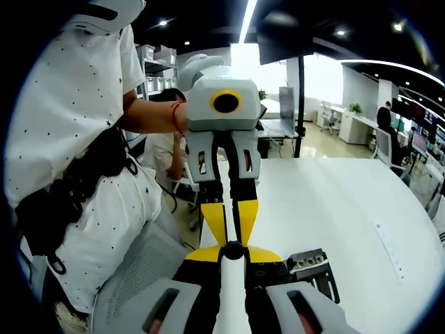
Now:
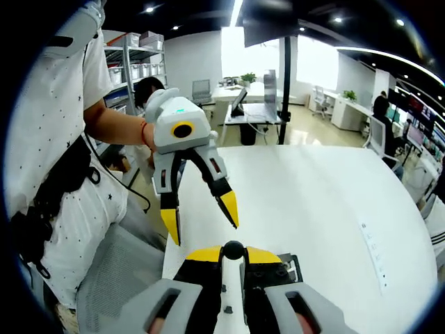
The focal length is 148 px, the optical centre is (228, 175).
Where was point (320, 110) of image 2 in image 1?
[327, 126]
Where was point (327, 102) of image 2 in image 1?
[334, 117]
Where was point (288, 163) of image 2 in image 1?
[307, 174]
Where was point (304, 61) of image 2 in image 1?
[311, 77]
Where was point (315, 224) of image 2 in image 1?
[335, 225]
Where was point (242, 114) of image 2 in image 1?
[262, 129]
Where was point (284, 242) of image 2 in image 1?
[311, 241]
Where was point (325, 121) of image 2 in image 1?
[333, 136]
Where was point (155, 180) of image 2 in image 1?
moved
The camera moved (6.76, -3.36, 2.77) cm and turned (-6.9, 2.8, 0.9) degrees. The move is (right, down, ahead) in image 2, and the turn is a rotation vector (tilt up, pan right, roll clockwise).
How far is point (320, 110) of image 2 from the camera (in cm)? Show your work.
Same point in image 1: (327, 126)
Lens distortion: too large to triangulate
Estimated depth ≈ 286.0 cm
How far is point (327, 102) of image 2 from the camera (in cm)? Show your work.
Same point in image 1: (334, 117)
Lens distortion: too large to triangulate
Estimated depth ≈ 257.0 cm
